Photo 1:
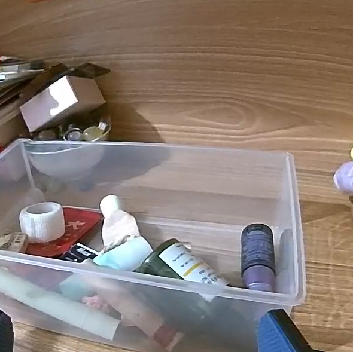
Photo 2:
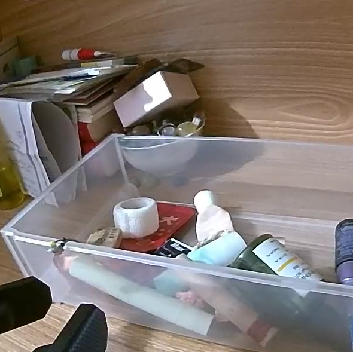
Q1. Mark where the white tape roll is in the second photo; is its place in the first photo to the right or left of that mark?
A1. Left.

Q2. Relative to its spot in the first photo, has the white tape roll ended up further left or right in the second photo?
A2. Right.

